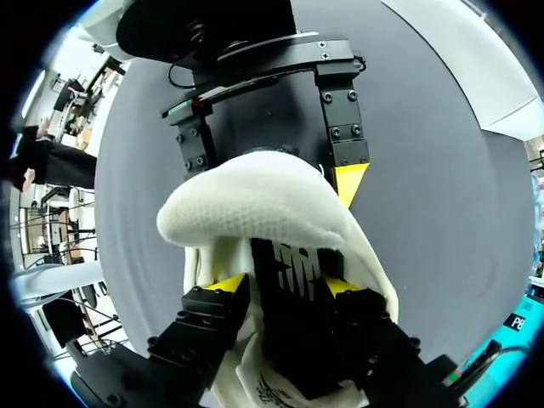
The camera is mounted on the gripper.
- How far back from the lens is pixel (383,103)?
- 13.4 cm
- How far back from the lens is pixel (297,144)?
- 14.5 cm
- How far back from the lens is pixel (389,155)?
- 13.3 cm
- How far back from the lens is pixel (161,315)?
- 16.6 cm
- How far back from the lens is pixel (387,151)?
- 13.4 cm
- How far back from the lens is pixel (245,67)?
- 7.2 cm
